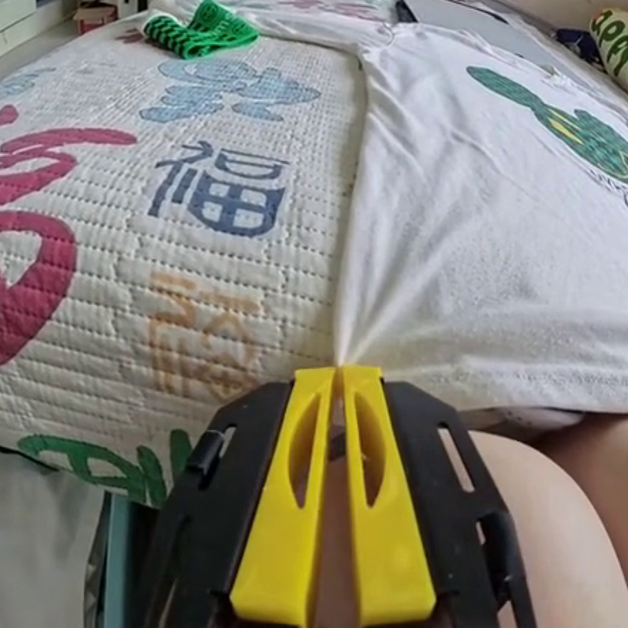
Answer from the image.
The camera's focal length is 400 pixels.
**So how far away from us is the surface at (12, 304) in this picture? Reply in plain English.**
The camera's distance to the surface at (12, 304) comes out to 22.3 cm.

**So how far is the surface at (440, 76) from the surface at (477, 131)? Reply in plain English.**
The distance from the surface at (440, 76) to the surface at (477, 131) is 19.1 cm.

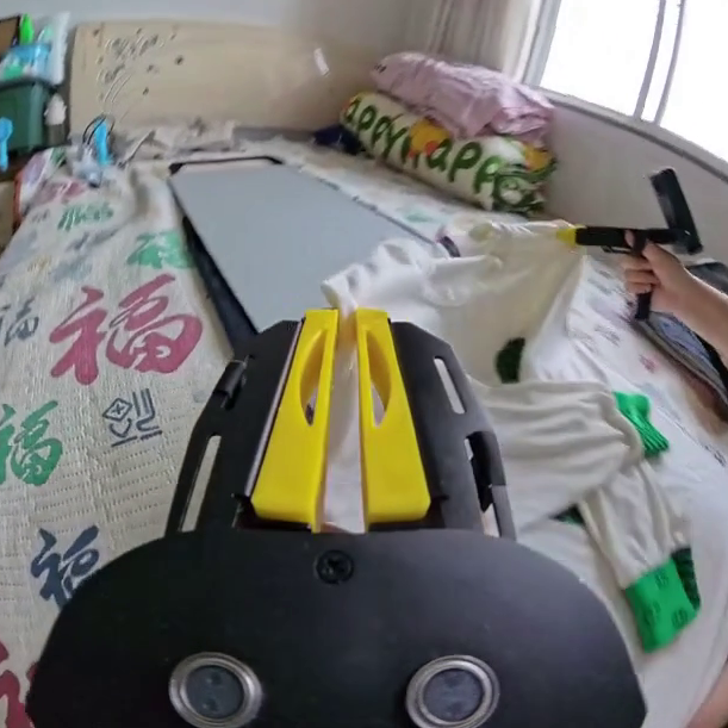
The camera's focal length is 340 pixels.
**So how far away from us is the surface at (103, 425) in this picture? Reply in plain English.**
The camera's distance to the surface at (103, 425) comes out to 35.4 cm.

**So how far is the surface at (168, 142) from the surface at (404, 147)? Reply in plain English.**
The distance from the surface at (168, 142) to the surface at (404, 147) is 127.9 cm.

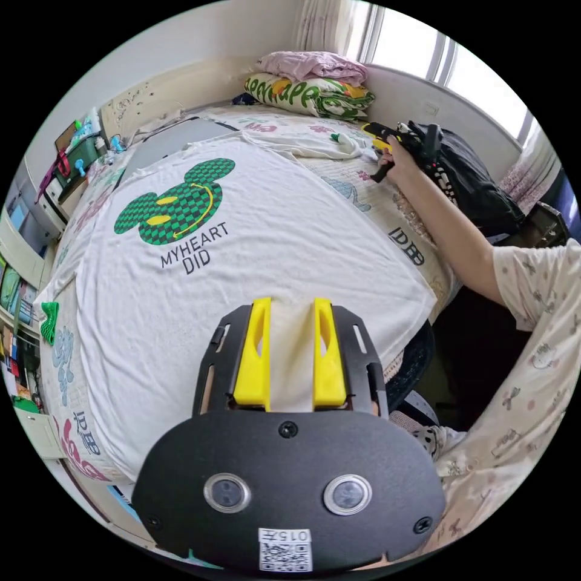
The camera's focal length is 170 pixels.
**So how far away from us is the surface at (287, 308) in this picture? Reply in plain English.**
The camera's distance to the surface at (287, 308) comes out to 25.1 cm.

**So how far is the surface at (351, 154) from the surface at (209, 285)? Reply in plain English.**
The distance from the surface at (351, 154) to the surface at (209, 285) is 68.8 cm.

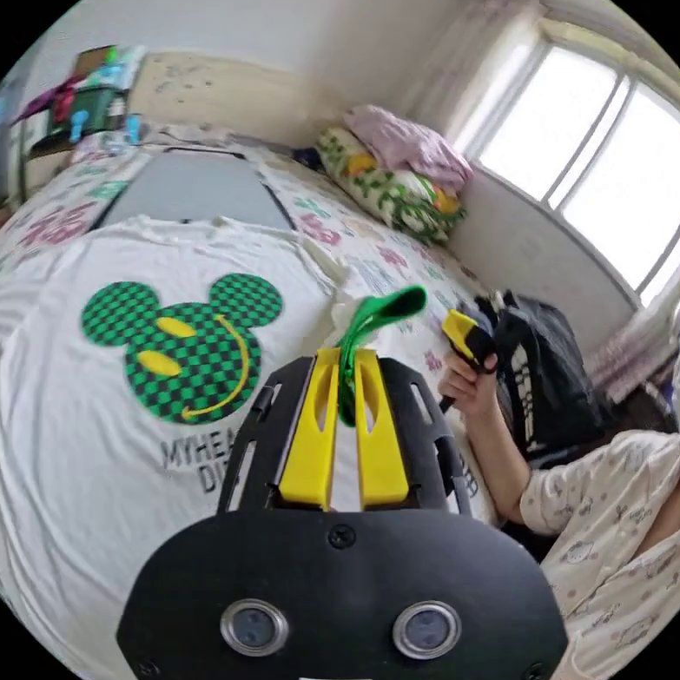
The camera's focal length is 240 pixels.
**So how far away from us is the surface at (353, 465) in this picture? Reply in plain English.**
The camera's distance to the surface at (353, 465) comes out to 32.7 cm.

**So how far is the surface at (388, 286) from the surface at (258, 148)? Reply in plain English.**
The distance from the surface at (388, 286) to the surface at (258, 148) is 186.3 cm.

